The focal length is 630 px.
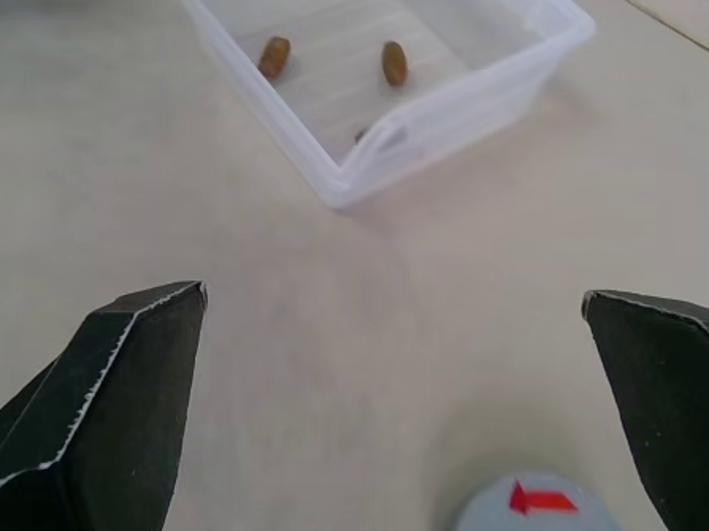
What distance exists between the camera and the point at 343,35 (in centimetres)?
31.6

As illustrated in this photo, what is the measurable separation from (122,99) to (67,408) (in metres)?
0.235

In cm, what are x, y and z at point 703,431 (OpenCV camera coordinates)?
(4.1, 2.0, 7.5)

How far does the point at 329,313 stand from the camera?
23.7 centimetres

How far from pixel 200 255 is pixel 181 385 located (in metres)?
0.151

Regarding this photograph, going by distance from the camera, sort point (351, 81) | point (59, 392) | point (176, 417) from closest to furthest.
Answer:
point (59, 392) < point (176, 417) < point (351, 81)

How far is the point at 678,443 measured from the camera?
0.080 m

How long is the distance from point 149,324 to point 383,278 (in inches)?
6.86

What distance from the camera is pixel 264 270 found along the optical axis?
24.1cm

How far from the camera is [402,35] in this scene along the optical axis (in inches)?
12.71

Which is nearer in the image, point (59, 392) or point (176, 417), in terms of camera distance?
point (59, 392)

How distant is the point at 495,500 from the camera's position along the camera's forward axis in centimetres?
20.5

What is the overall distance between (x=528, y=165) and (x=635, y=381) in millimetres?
215

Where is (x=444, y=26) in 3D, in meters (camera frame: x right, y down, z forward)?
(0.048, -0.129, 0.331)

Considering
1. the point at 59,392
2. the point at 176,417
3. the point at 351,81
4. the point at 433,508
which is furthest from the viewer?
the point at 351,81

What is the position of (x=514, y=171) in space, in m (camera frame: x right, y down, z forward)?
(0.073, -0.043, 0.288)

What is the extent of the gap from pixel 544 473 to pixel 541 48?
168 mm

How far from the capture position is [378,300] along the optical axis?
244 mm

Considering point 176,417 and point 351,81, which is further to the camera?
point 351,81

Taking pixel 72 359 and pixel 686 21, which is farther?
pixel 686 21

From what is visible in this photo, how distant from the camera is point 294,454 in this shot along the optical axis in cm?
20.7

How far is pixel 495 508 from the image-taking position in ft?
0.666

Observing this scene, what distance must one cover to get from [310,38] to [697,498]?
28.2cm
